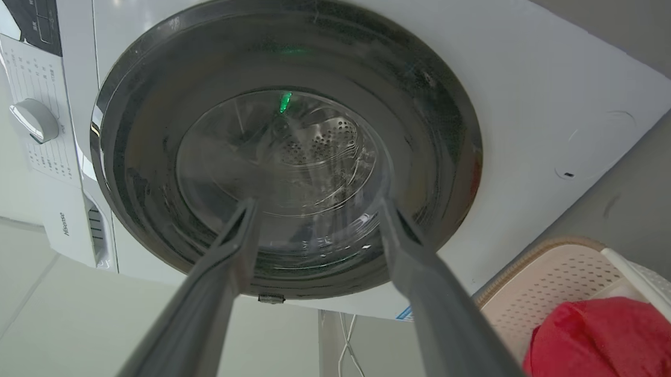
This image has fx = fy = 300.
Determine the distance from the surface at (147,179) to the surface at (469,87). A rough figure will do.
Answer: 0.43 meters
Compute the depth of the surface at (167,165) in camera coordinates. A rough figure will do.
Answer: 0.38 meters
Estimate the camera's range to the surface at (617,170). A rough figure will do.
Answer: 0.49 meters
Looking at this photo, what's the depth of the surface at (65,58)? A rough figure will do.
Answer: 0.31 meters
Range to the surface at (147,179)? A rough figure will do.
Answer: 0.38 meters
